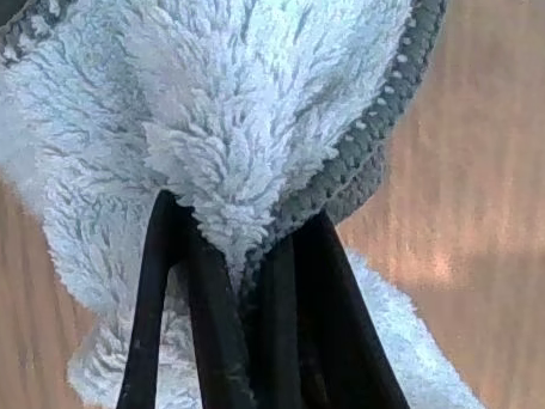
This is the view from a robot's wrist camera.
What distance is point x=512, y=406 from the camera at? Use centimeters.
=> About 28.0 cm.
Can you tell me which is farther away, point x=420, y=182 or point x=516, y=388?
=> Probably point x=516, y=388.
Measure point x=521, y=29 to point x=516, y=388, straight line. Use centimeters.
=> Straight line: 12.5 cm.
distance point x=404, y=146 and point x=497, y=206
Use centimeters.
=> 3.4 cm
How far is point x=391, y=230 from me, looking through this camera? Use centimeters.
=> It's 24.6 cm away.
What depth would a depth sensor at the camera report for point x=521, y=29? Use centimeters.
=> 21.7 cm.
